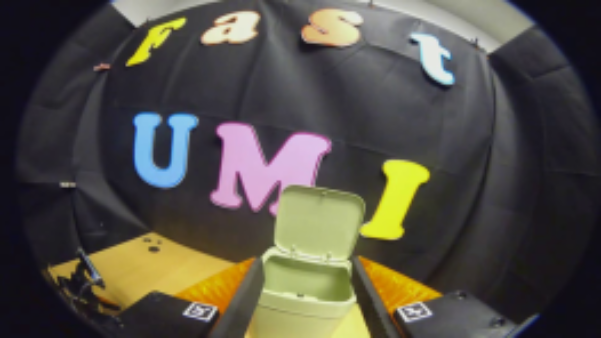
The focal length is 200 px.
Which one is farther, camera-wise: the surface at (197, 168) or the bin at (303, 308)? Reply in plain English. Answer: Depth comparison of the surface at (197, 168) and the bin at (303, 308): the farther is the surface at (197, 168).
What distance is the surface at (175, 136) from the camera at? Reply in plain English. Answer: The distance between the camera and the surface at (175, 136) comes out to 58.0 cm.
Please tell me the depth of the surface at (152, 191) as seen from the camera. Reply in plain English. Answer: The surface at (152, 191) is at a depth of 63.9 cm.
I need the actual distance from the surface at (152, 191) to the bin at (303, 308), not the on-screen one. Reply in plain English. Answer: The distance separating the surface at (152, 191) and the bin at (303, 308) is roughly 74.1 cm.
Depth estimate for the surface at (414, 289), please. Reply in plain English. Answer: The camera is separated from the surface at (414, 289) by 8.1 cm.
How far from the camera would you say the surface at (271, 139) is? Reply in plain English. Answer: Along the camera's viewing axis, the surface at (271, 139) is 57.1 cm out.
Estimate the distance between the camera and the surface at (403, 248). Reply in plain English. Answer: In this image, the depth of the surface at (403, 248) is roughly 58.3 cm.
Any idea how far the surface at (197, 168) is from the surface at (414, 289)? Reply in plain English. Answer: A straight line from the surface at (197, 168) to the surface at (414, 289) would be 67.1 cm long.
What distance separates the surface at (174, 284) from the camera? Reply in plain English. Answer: In this image, the depth of the surface at (174, 284) is roughly 47.0 cm.
